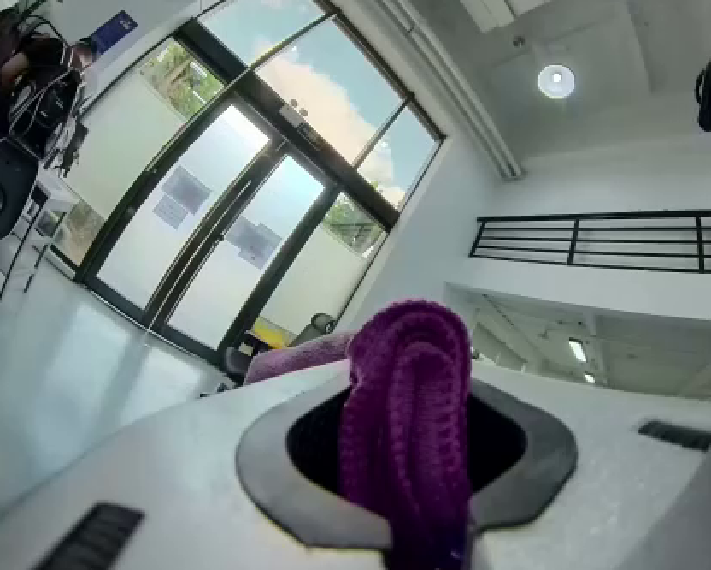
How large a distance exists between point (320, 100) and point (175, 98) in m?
1.72

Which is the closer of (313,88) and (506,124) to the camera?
(313,88)

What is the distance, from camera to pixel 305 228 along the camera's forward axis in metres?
2.99

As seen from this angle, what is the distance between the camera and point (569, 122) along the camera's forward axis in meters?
2.84

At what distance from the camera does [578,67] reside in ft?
6.75

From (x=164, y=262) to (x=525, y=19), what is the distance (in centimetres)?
555.6

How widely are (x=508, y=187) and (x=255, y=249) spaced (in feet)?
13.76

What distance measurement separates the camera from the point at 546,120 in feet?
10.20

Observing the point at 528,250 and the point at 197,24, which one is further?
the point at 528,250

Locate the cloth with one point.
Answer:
(404, 394)

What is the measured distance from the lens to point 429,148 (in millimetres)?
3792

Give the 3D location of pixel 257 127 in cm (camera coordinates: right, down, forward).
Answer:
(-116.1, -169.8, 250.1)

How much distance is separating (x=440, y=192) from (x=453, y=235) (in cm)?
71.2

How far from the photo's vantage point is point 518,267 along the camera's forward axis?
303.8 centimetres

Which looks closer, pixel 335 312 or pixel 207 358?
pixel 207 358

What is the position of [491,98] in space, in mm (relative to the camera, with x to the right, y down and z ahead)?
(2374, -3269, 3403)

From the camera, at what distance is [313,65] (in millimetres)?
2632

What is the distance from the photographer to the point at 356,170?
313.6 cm
